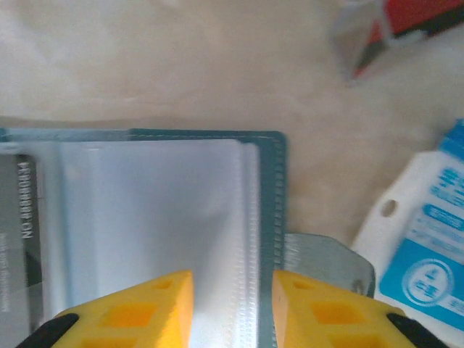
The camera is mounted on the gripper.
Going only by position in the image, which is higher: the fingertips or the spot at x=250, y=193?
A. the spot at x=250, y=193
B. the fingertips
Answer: A
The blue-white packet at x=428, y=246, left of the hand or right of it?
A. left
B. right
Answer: B
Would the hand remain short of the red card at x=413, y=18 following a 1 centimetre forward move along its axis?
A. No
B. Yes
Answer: B
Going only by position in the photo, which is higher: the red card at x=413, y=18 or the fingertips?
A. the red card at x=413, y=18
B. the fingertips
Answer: A
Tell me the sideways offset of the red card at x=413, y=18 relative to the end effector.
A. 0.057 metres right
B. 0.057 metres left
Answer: A
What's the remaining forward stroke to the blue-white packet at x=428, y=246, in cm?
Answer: 2.5 centimetres
